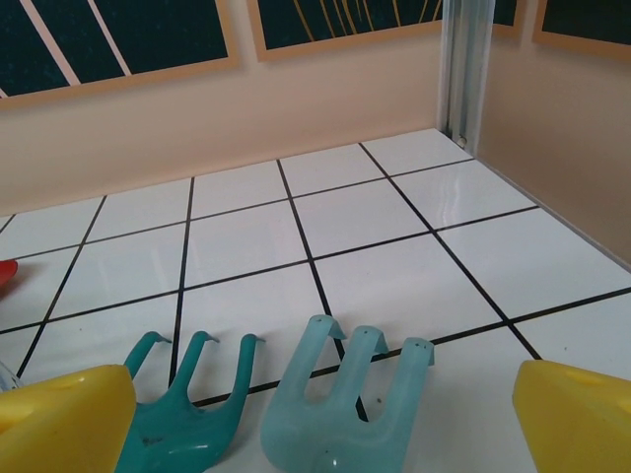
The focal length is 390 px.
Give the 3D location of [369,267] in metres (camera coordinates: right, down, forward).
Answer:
(0.039, 0.020, 0.284)

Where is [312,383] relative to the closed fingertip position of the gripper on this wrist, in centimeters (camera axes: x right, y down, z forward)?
(-0.4, 4.3, 11.8)

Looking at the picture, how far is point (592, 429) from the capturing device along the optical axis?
0.224ft

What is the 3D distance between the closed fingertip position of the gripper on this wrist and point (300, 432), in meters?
0.086

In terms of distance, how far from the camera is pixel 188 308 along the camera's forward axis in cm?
27.2

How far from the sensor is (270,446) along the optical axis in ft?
0.538

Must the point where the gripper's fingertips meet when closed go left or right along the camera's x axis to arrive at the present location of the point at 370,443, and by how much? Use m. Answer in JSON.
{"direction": "right", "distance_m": 0.020}

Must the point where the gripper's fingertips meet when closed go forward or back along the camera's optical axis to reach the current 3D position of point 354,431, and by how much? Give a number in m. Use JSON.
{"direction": "forward", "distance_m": 0.067}

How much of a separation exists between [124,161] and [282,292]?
0.303m

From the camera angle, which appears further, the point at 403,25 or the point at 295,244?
the point at 403,25

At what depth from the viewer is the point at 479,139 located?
0.491m

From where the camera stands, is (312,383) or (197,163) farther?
(197,163)

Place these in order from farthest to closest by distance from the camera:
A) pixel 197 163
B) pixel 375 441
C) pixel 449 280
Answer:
pixel 197 163
pixel 449 280
pixel 375 441

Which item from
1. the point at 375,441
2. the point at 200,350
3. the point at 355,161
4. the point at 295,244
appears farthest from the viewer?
the point at 355,161

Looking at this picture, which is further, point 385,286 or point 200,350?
point 385,286

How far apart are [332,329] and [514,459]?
100 mm

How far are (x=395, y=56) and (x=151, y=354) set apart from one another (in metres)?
0.413

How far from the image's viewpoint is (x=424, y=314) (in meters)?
0.241

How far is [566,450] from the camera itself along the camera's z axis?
0.076 meters

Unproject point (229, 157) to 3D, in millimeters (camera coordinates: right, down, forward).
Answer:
(-106, -103, 482)

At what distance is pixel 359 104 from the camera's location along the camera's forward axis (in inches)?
18.92

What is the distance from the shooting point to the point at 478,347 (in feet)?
0.713

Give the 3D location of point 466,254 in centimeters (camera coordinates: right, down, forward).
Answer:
(11.0, 1.0, 28.1)

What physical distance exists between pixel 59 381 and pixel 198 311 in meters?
0.191

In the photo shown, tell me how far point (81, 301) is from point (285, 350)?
17.2 centimetres

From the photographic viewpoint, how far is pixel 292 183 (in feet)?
1.322

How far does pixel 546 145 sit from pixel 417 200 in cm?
15.1
